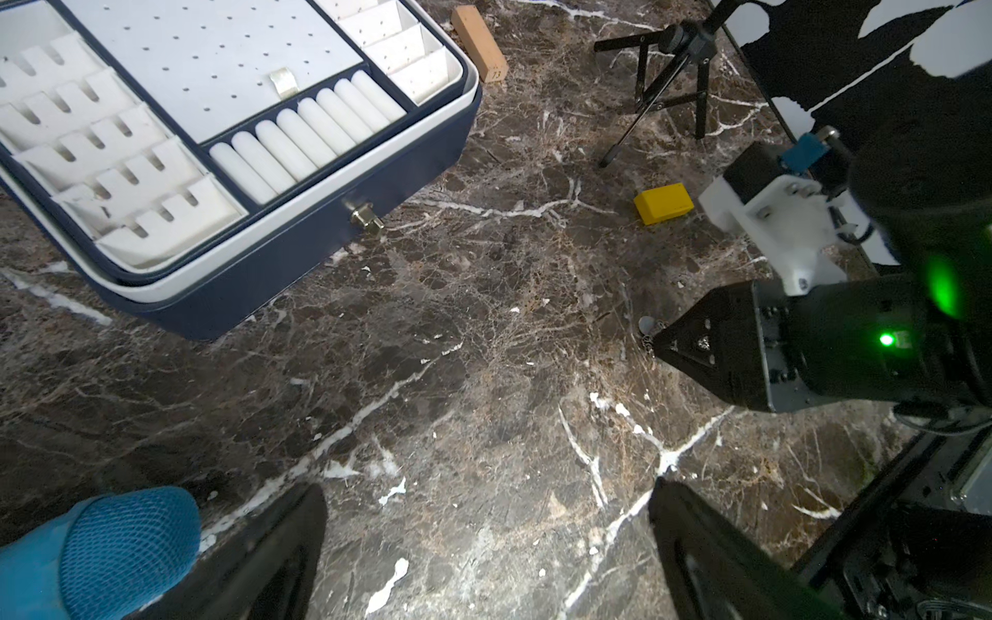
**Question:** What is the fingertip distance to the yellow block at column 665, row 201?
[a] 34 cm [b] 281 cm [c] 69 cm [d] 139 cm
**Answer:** a

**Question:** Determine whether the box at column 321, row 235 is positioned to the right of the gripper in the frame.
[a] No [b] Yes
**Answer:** a

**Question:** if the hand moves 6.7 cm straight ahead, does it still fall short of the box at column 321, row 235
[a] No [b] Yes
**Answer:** b

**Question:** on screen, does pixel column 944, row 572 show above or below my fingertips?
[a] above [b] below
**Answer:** b

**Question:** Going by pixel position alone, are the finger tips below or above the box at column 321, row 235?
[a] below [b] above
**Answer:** a

